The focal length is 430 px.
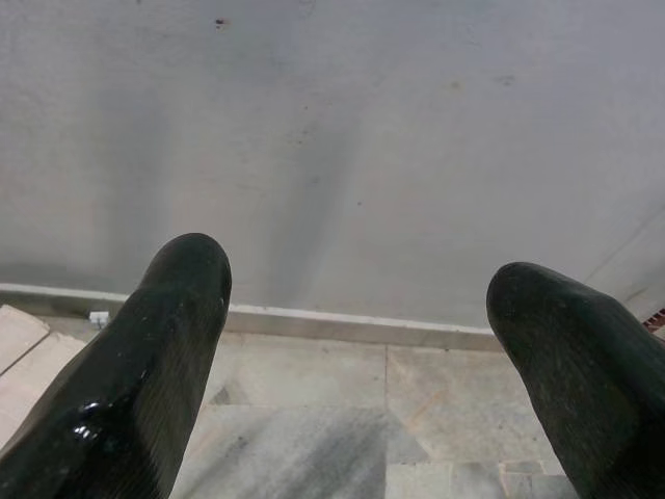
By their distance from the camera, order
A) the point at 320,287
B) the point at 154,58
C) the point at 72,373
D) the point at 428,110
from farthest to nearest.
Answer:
the point at 320,287 → the point at 428,110 → the point at 154,58 → the point at 72,373

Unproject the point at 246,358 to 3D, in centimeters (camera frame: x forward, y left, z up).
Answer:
(90.5, 18.9, -23.4)

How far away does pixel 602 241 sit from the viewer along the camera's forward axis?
0.896 meters

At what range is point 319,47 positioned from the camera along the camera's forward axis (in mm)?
536

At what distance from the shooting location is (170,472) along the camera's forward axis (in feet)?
0.237

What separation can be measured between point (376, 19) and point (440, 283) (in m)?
0.565

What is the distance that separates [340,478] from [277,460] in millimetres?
127

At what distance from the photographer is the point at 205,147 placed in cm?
62.1

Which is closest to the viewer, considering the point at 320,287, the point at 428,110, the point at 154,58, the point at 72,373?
the point at 72,373

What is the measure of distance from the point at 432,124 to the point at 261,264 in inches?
15.82

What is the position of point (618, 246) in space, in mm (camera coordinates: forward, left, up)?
(915, -617, 4)

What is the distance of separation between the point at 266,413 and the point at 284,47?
0.668 metres

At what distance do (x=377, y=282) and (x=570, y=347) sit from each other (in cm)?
82.1

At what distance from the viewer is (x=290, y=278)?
0.849 m

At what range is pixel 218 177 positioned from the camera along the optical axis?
0.661 meters

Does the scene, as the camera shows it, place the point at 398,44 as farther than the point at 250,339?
No

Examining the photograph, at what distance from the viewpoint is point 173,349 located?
0.215 ft

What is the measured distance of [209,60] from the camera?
20.99 inches

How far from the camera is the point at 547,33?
55.7cm

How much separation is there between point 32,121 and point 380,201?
1.716 ft

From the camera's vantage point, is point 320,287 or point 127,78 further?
point 320,287

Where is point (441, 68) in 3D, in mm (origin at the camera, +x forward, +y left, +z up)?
(574, -144, 246)
